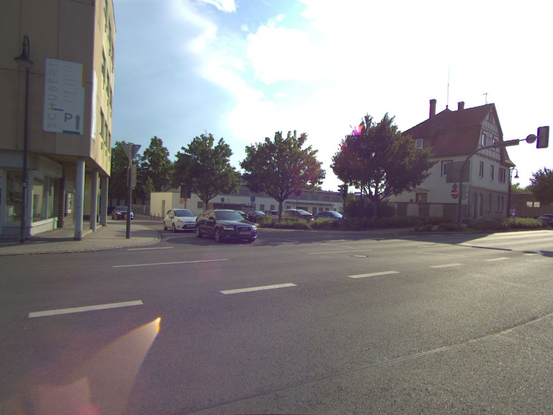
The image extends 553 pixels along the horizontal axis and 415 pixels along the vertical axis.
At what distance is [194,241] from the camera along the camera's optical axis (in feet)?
46.1

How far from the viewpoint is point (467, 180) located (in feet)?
107

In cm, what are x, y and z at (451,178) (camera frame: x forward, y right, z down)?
(2729, 1395, -219)

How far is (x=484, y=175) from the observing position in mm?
34985

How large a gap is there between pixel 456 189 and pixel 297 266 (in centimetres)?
2282

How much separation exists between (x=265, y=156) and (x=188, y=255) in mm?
17152

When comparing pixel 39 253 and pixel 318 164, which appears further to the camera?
pixel 318 164

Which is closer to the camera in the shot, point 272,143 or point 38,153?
point 38,153

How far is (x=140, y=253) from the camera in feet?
33.2

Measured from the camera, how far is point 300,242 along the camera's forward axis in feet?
48.0

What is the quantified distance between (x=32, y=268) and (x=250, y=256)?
5252 millimetres

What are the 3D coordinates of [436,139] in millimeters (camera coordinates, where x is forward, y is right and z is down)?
(35234, 16511, -6770)

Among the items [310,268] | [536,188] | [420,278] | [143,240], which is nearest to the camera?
[420,278]

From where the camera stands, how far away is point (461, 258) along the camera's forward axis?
10639 mm

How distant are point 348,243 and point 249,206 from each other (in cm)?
3351

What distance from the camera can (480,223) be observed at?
1083 inches

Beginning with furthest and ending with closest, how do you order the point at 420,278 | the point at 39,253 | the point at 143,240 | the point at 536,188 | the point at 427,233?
1. the point at 536,188
2. the point at 427,233
3. the point at 143,240
4. the point at 39,253
5. the point at 420,278

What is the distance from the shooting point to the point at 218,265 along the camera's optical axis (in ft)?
28.5

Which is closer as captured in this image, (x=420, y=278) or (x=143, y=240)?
(x=420, y=278)

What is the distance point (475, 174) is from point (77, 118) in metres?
34.0

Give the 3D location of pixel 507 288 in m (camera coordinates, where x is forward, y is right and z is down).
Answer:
(6.44, 4.37, 1.48)

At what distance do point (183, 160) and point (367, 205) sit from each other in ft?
66.2

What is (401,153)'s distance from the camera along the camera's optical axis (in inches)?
1078
